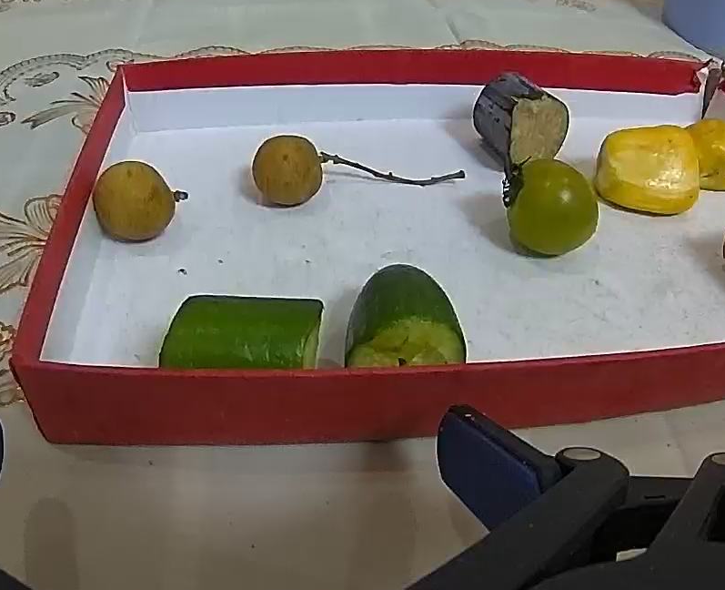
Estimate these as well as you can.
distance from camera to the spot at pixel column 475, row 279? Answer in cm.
23.8 centimetres
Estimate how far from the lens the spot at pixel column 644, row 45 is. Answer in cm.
45.4 centimetres
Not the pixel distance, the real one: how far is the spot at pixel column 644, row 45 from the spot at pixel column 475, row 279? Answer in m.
0.329 metres
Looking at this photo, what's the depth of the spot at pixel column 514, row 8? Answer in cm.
48.3 centimetres
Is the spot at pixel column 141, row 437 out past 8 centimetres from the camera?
yes
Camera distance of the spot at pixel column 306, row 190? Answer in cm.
25.5 centimetres
